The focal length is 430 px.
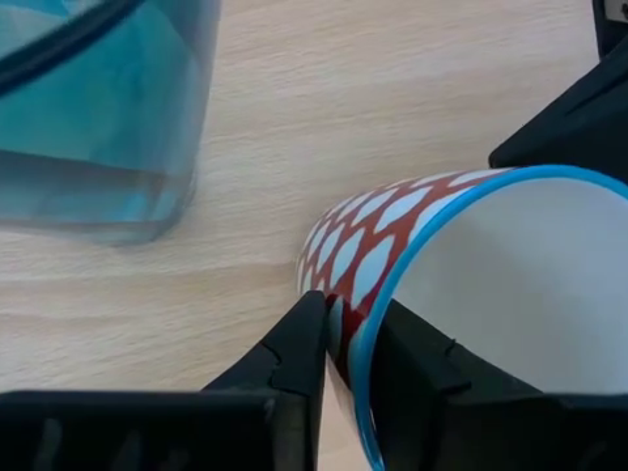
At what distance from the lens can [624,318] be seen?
115mm

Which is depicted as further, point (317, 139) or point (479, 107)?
point (479, 107)

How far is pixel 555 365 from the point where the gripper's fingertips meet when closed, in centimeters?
7.0

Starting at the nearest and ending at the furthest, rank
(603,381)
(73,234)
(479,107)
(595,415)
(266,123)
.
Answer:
1. (595,415)
2. (603,381)
3. (73,234)
4. (266,123)
5. (479,107)

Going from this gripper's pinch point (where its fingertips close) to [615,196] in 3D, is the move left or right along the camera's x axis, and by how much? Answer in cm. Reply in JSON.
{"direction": "right", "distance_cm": 6.7}

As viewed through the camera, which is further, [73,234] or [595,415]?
[73,234]

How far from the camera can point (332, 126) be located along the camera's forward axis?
20.6 cm

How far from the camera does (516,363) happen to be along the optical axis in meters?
0.136

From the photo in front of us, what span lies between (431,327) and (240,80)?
0.158 metres

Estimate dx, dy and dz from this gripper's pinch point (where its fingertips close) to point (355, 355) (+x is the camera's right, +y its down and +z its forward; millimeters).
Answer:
(3, 4, -25)

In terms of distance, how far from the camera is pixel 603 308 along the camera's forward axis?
119 millimetres

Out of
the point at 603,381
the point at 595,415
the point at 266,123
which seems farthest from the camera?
the point at 266,123

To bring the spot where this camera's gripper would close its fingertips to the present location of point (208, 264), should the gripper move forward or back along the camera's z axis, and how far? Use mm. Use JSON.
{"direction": "forward", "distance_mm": 74}

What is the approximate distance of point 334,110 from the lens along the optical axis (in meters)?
0.207

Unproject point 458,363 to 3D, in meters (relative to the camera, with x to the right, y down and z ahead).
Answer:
(0.023, 0.020, 0.068)

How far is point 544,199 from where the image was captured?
0.116 metres

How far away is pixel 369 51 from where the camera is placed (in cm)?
21.7

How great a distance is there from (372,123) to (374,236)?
0.124m

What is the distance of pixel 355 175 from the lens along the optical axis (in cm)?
20.4

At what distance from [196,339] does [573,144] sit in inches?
6.06

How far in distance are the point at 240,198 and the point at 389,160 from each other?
7.5 centimetres

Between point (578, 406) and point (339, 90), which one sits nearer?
point (578, 406)

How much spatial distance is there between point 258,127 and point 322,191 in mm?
42

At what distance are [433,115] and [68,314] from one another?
0.194m

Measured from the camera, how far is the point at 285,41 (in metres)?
0.207

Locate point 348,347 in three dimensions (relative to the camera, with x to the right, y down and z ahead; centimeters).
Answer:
(0.7, 2.3, 8.7)

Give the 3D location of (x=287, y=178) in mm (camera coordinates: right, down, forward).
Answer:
(-13, -26, 197)
